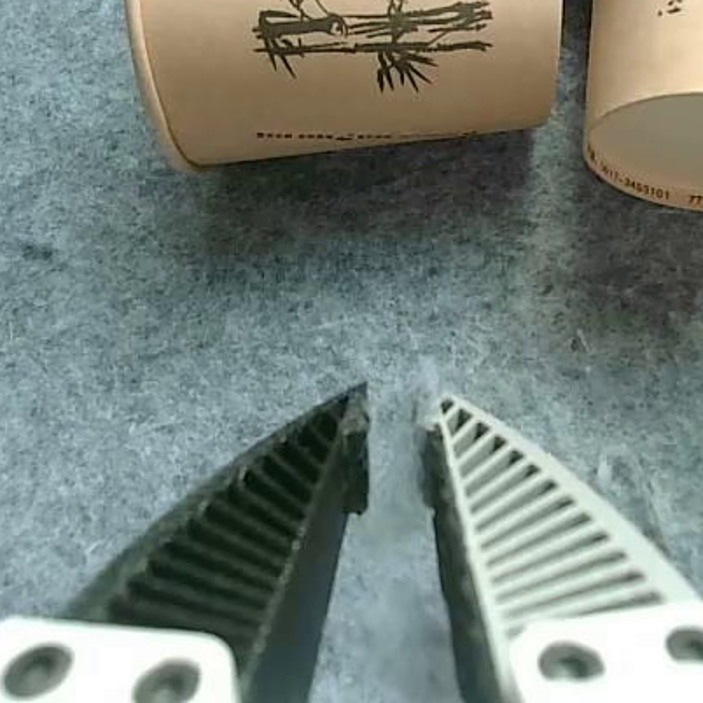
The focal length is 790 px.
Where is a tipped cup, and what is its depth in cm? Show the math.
Position in the image: (348, 14)
Edge pixels: (128, 16), (562, 16)
Apparent size = 562 - 128 = 434 px
Actual size ~ 8.7 cm
Distance = focal length * actual size / apparent size = 790 * 8.7 / 434 = 15.8 cm
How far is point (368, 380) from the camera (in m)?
0.186
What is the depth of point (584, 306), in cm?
18.5
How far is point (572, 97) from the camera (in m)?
0.208
